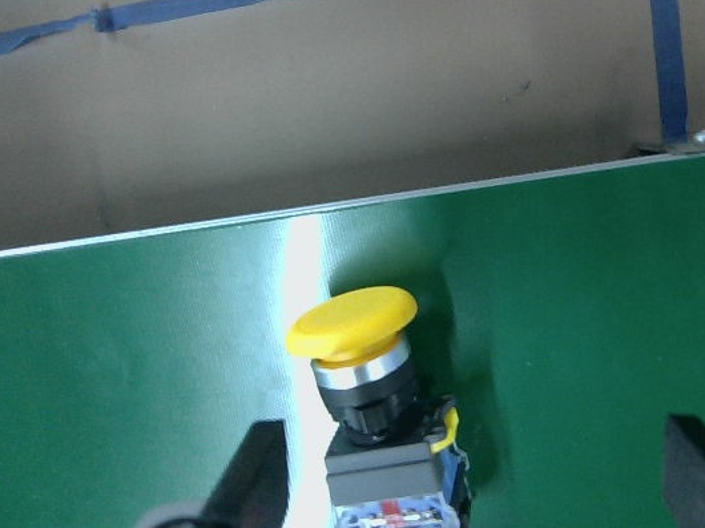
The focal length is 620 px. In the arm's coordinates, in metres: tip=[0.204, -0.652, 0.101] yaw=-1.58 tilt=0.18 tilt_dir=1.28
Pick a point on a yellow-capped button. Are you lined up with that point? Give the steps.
Yellow-capped button: pixel (353, 327)
Going straight down, the gripper lands at: (483, 383)
Gap right in the image ≈ -0.033 m
Gap up in the image ≈ 0.025 m
Image right, in the arm's axes = (cos(yaw), sin(yaw)) = (cos(-1.58), sin(-1.58)) = (-0.009, -1.000)
Image up, in the arm's axes = (-sin(yaw), cos(yaw)) = (1.000, -0.009)
Move = gap right × image right + gap up × image up = -0.033 × (-0.009, -1.000) + 0.025 × (1.000, -0.009) = (0.025, 0.033) m
Target = tip + move = (0.204, -0.652) + (0.025, 0.033) = (0.229, -0.619) m
Distance to move = √(0.025² + 0.033²) = 0.041 m
Lined up (within 0.02 m)? 0.041 ≥ 0.02, so no
